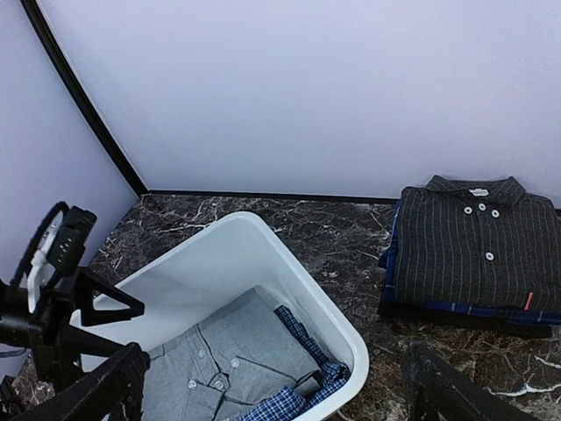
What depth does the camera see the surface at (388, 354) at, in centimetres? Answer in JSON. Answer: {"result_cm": 35.6}
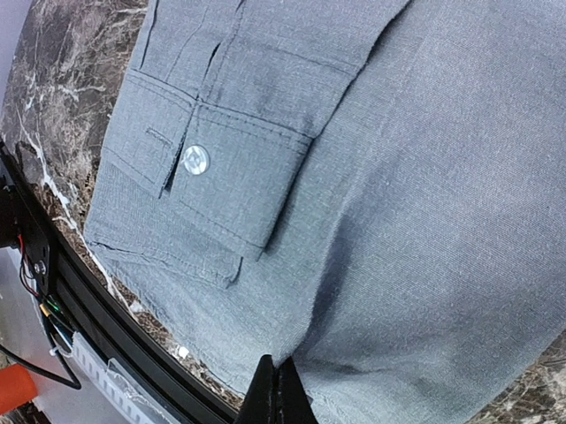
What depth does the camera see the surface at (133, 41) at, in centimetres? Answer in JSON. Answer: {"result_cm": 15.1}
